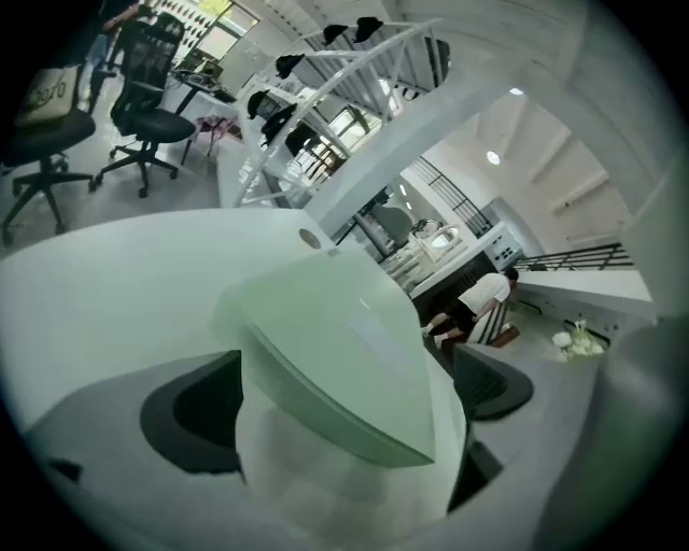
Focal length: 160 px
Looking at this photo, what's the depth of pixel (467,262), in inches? 86.2
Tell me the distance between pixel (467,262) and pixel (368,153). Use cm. 223.0
